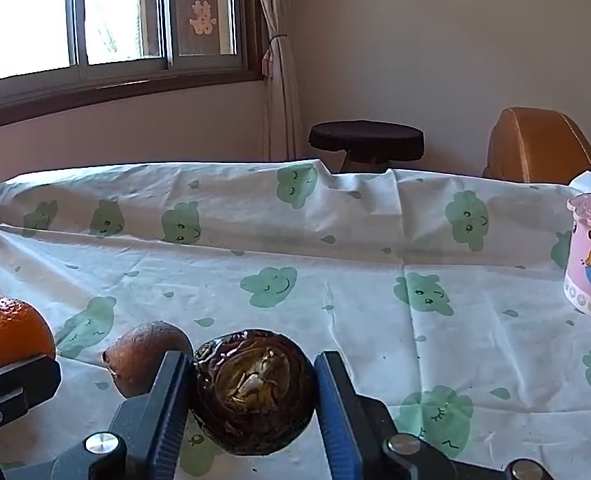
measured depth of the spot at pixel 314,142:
209.5 cm
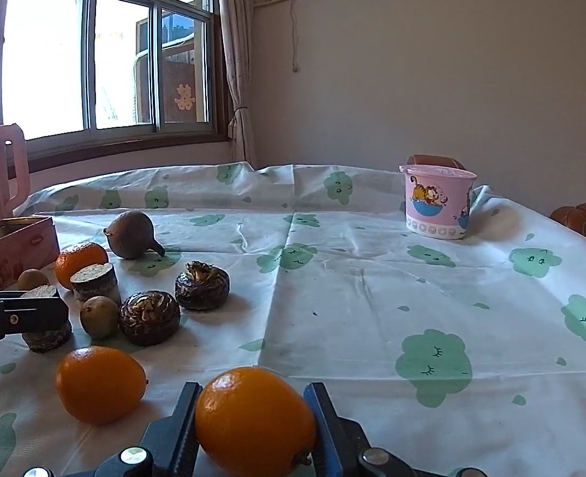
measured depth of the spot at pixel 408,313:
21.1 cm
